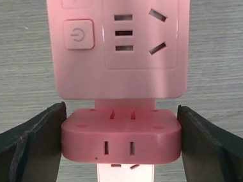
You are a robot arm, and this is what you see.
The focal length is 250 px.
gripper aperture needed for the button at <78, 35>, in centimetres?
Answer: My estimate is 1.3 centimetres.
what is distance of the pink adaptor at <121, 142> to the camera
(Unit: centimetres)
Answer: Looks like 11.2 centimetres.
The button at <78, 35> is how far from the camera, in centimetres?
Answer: Somewhere near 11.1 centimetres.
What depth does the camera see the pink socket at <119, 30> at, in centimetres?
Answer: Somewhere near 11.1 centimetres.
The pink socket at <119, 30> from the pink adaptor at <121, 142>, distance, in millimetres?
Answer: It's about 50 millimetres.
